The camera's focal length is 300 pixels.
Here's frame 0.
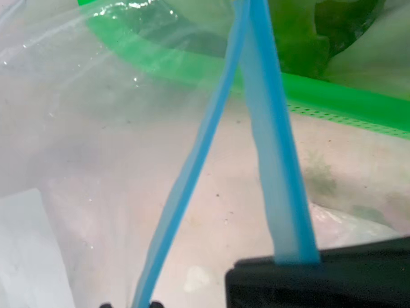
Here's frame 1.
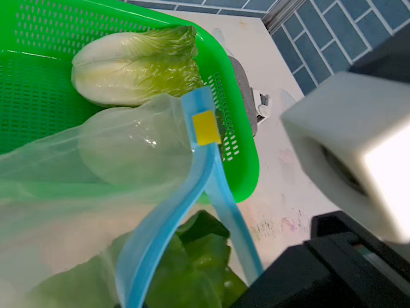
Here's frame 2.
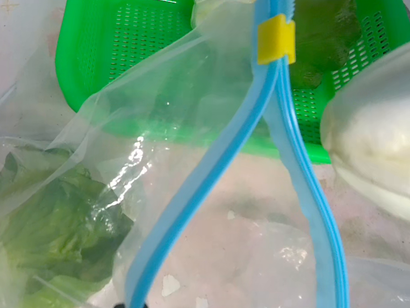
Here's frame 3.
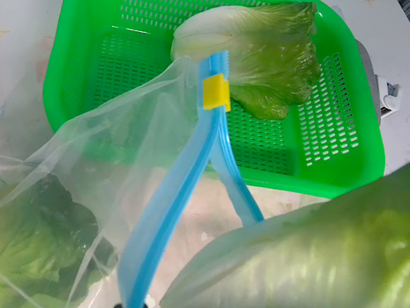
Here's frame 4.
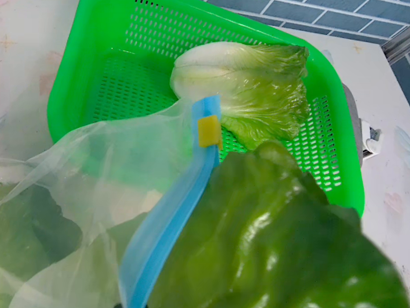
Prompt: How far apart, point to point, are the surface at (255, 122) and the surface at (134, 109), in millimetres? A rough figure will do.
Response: roughly 161 mm

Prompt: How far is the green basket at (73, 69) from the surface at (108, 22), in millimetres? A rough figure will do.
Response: roughly 129 mm

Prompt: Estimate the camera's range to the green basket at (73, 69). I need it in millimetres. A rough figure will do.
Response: roughly 293 mm

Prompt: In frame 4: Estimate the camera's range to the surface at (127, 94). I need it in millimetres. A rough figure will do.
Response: roughly 419 mm

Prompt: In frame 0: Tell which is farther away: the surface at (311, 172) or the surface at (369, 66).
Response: the surface at (311, 172)

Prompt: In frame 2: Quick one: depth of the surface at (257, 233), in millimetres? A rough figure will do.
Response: roughly 367 mm

